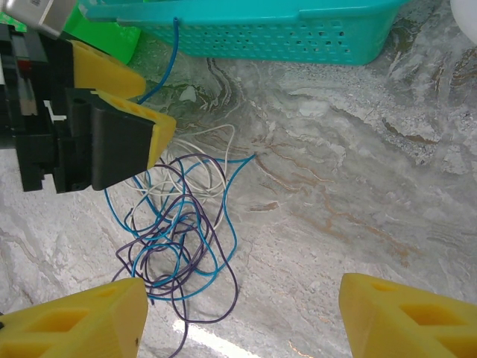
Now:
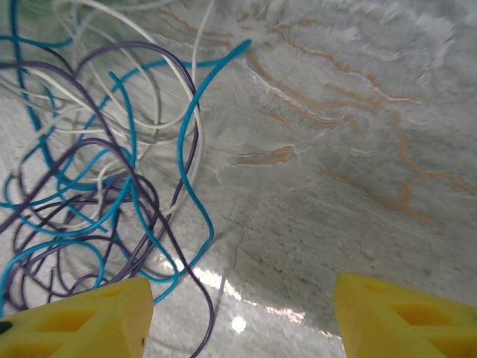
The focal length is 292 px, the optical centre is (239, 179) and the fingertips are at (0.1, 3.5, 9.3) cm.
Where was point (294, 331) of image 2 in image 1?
[277, 299]
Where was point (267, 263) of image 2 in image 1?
[264, 262]
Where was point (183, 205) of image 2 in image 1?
[220, 232]
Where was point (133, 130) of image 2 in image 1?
[196, 193]
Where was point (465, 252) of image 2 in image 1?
[356, 250]
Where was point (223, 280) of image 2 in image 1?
[241, 273]
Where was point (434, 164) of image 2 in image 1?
[340, 209]
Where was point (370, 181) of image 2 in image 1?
[313, 218]
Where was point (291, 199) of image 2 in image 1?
[276, 228]
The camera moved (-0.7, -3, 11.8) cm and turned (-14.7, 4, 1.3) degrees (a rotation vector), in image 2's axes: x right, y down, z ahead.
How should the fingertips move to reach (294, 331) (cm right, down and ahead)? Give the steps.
In image 1: (277, 299)
Lens distortion: small
Without the rotation = (277, 299) rotated by (14.7, -4, -1.3) degrees = (256, 217)
Parallax in y = 217 - 331 = -114 px
Pixels from centre = 217 - 179 = 38 px
Depth = (focal length · move down - pixels from centre · move ahead) / parallax = (292 · (-3) - 38 · 11.8) / (-114) = (-876 - 448.4) / (-114) = -1324.4 / (-114) = 11.6 cm
Right of the camera = (x - centre x) · depth / focal length = (294 - 239) · 11.6 / 292 = 2.2 cm
Down from the camera = (y - centre y) · depth / focal length = (331 - 179) · 11.6 / 292 = 6.0 cm
From the fingertips = (right, down, depth) - fingertips = (2.2, 6.0, 11.6) - (0.1, 3.5, 9.3) = (2.1, 2.5, 2.3) cm
Would closing now pinch that exact spot? no
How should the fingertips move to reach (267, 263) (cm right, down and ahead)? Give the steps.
In image 1: (264, 262)
Lens distortion: small
Without the rotation = (264, 262) rotated by (14.7, -4, -1.3) degrees = (244, 184)
Parallax in y = 184 - 263 = -79 px
Pixels from centre = 184 - 179 = 5 px
Depth = (focal length · move down - pixels from centre · move ahead) / parallax = (292 · (-3) - 5 · 11.8) / (-79) = (-876 - 59) / (-79) = -935 / (-79) = 11.8 cm
Right of the camera = (x - centre x) · depth / focal length = (267 - 239) · 11.8 / 292 = 1.1 cm
Down from the camera = (y - centre y) · depth / focal length = (263 - 179) · 11.8 / 292 = 3.4 cm
From the fingertips = (right, down, depth) - fingertips = (1.1, 3.4, 11.8) - (0.1, 3.5, 9.3) = (1.0, -0.1, 2.5) cm
Would closing now pinch that exact spot? no
